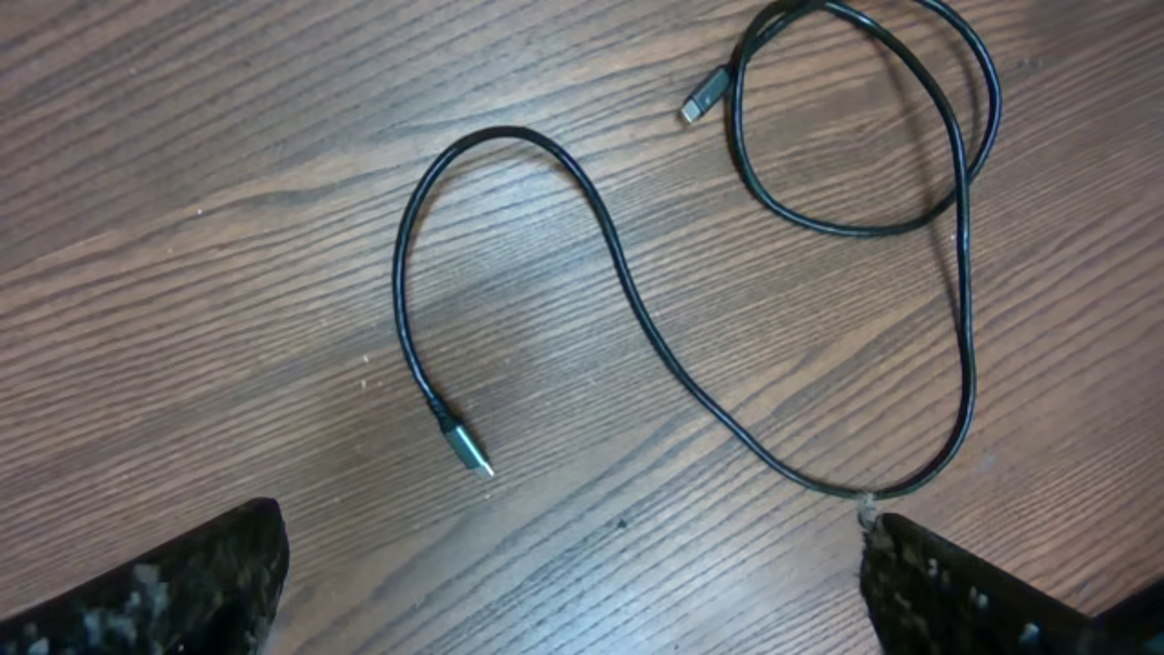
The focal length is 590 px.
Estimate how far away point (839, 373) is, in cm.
28.8
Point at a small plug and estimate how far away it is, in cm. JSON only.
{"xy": [710, 91], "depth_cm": 26.5}
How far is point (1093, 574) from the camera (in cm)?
31.9
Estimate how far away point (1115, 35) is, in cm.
30.2
